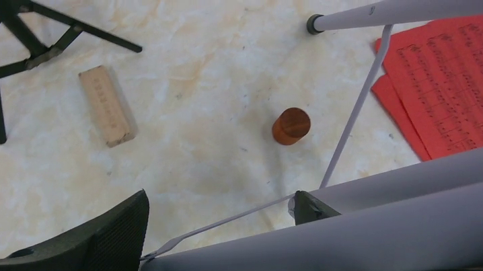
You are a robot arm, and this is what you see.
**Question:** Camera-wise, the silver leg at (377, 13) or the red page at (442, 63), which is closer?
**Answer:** the silver leg

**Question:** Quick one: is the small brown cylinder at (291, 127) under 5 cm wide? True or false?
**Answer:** true

